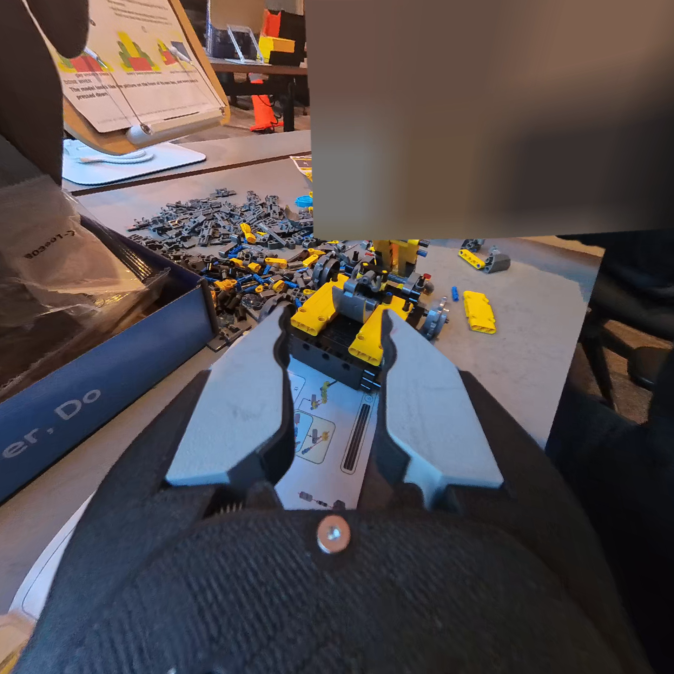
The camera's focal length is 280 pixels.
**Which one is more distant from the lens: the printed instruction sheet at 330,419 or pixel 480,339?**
pixel 480,339

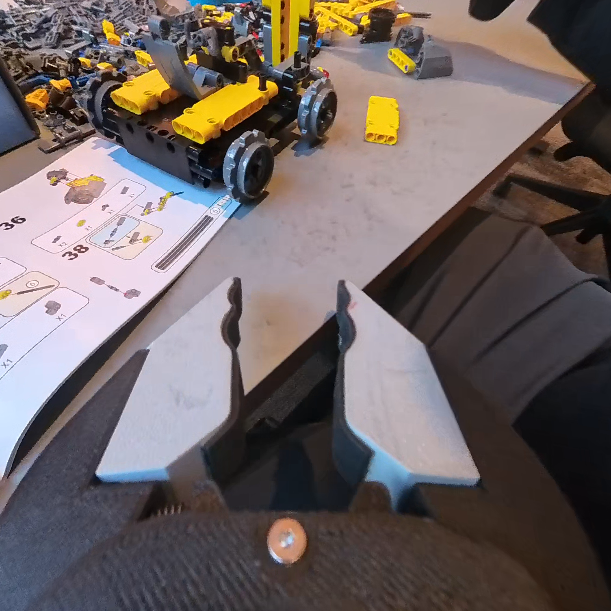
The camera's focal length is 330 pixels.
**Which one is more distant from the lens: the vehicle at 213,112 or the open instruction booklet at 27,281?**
the vehicle

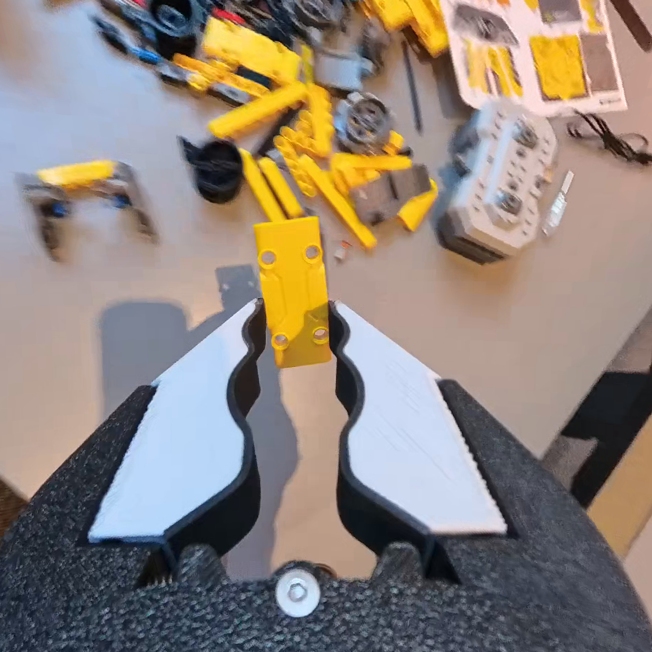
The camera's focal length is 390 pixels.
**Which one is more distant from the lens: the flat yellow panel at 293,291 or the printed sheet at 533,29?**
the printed sheet

